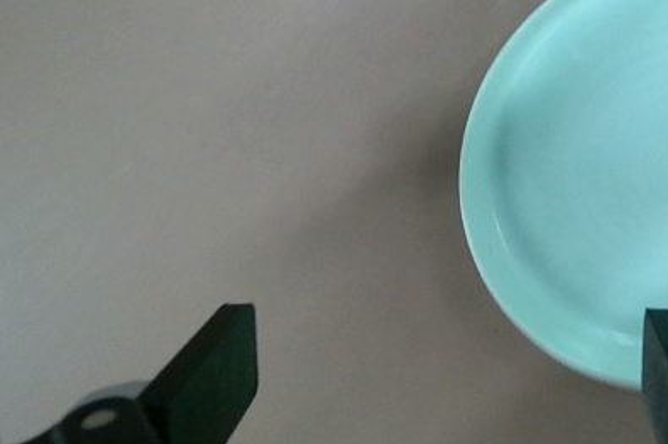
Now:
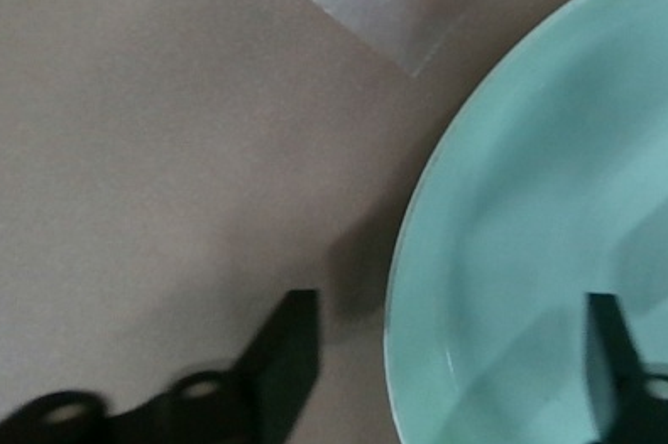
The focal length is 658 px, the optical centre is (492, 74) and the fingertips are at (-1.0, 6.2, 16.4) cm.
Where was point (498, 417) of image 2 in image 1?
[516, 227]
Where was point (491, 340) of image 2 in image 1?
[518, 181]
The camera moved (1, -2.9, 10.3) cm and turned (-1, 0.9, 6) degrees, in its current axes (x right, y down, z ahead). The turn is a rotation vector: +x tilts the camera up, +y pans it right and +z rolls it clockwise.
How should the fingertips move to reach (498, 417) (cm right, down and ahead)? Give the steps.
In image 1: (516, 227)
Lens distortion: small
With the camera's turn undone = (516, 227) rotated by (1, -0.9, -6) degrees = (521, 212)
Disparity in y = 212 - 417 = -205 px
Pixels from centre = 212 - 74 = 138 px
Depth = (focal length * move down - pixels from centre * move ahead) / disparity = (658 * (-2.9) - 138 * 10.3) / (-205) = (-1908.2 - 1421.4) / (-205) = -3329.6 / (-205) = 16.2 cm
Right of the camera = (x - centre x) * depth / focal length = (498 - 492) * 16.2 / 658 = 0.1 cm
Down from the camera = (y - centre y) * depth / focal length = (417 - 74) * 16.2 / 658 = 8.4 cm
Offset = (right, down, depth) - fingertips = (0.1, 8.4, 16.2) - (-1.0, 6.2, 16.4) = (1.1, 2.2, -0.2) cm
Between the fingers? no
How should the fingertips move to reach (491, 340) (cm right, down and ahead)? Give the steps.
In image 1: (518, 181)
Lens distortion: small
With the camera's turn undone = (518, 181) rotated by (1, -0.9, -6) degrees = (518, 166)
Disparity in y = 166 - 340 = -174 px
Pixels from centre = 166 - 74 = 92 px
Depth = (focal length * move down - pixels from centre * move ahead) / disparity = (658 * (-2.9) - 92 * 10.3) / (-174) = (-1908.2 - 947.6) / (-174) = -2855.8 / (-174) = 16.4 cm
Right of the camera = (x - centre x) * depth / focal length = (491 - 492) * 16.4 / 658 = 0.0 cm
Down from the camera = (y - centre y) * depth / focal length = (340 - 74) * 16.4 / 658 = 6.6 cm
Offset = (right, down, depth) - fingertips = (0.0, 6.6, 16.4) - (-1.0, 6.2, 16.4) = (1.0, 0.4, 0.0) cm
Between the fingers? yes
